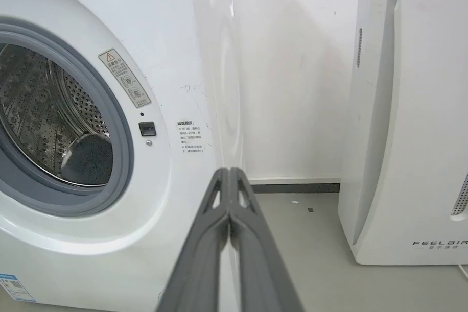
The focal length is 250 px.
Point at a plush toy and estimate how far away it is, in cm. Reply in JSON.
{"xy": [89, 158], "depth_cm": 57.1}
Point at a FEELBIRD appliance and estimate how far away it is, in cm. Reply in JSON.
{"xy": [435, 132], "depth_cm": 44.7}
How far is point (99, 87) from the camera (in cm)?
34.7
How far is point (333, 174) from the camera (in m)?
0.92
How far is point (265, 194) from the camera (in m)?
1.01
